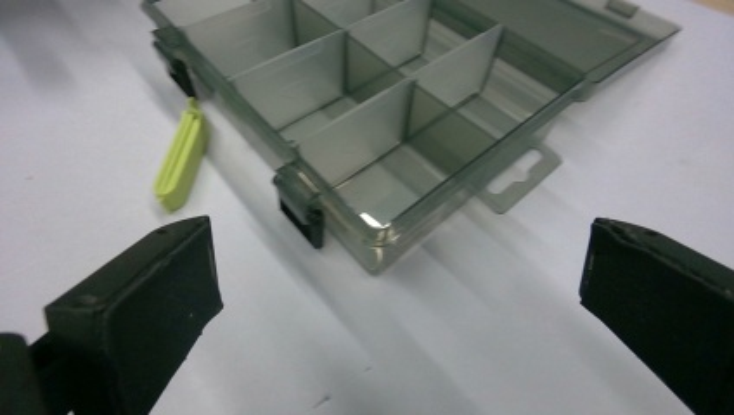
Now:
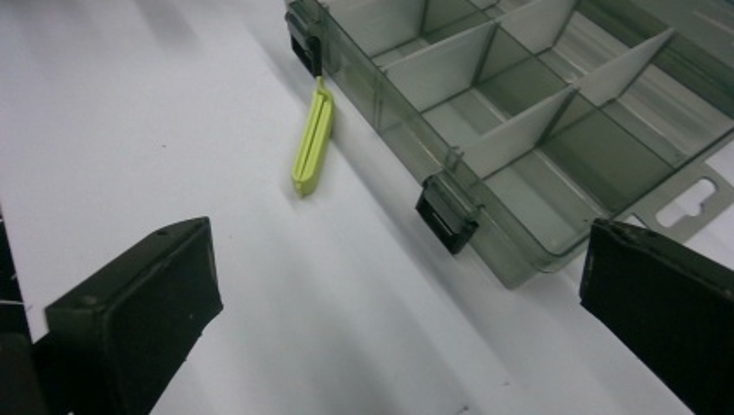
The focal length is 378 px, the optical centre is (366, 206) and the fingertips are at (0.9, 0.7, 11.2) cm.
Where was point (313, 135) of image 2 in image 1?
[179, 151]
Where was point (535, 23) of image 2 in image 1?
[393, 31]
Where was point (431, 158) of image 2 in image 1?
[273, 155]
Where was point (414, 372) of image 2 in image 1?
[275, 369]
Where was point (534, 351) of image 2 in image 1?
[396, 333]
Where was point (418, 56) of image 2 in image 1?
[266, 66]
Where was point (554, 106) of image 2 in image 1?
[398, 99]
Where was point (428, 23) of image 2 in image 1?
[300, 42]
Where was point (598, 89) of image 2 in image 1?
[451, 82]
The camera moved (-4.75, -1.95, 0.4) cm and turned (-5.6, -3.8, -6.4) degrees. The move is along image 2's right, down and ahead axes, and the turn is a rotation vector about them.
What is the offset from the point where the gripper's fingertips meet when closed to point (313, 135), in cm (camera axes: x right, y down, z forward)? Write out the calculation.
Match in image 1: (179, 151)
Lens distortion: small
Corrected for the turn = (179, 151) rotated by (5.6, 3.8, 6.4) degrees = (215, 96)
Parallax in x = 215 - 313 = -98 px
Pixels from centre = 215 - 366 = -151 px
Depth = (focal length * move right - pixels from centre * move ahead) / parallax = (378 * (-4.75) - (-151) * 0.4) / (-98) = (-1795.5 - (-60.4)) / (-98) = -1735.1 / (-98) = 17.7 cm
Right of the camera = (x - centre x) * depth / focal length = (313 - 366) * 17.7 / 378 = -2.5 cm
Down from the camera = (y - centre y) * depth / focal length = (135 - 206) * 17.7 / 378 = -3.3 cm
From the fingertips = (right, down, depth) - fingertips = (-2.5, -3.3, 17.7) - (0.9, 0.7, 11.2) = (-3.4, -4.0, 6.5) cm
Between the fingers? no
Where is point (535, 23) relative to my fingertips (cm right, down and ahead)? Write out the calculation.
Match in image 1: (393, 31)
Lens distortion: small
Corrected for the turn = (393, 31) rotated by (5.6, 3.8, 6.4) degrees = (443, -12)
Parallax in x = 443 - 535 = -92 px
Pixels from centre = 443 - 366 = 77 px
Depth = (focal length * move right - pixels from centre * move ahead) / parallax = (378 * (-4.75) - 77 * 0.4) / (-92) = (-1795.5 - 30.8) / (-92) = -1826.3 / (-92) = 19.9 cm
Right of the camera: about 9.0 cm
Down from the camera: about -9.8 cm
From the fingertips = (right, down, depth) - fingertips = (9.0, -9.8, 19.9) - (0.9, 0.7, 11.2) = (8.1, -10.5, 8.7) cm
Between the fingers? no
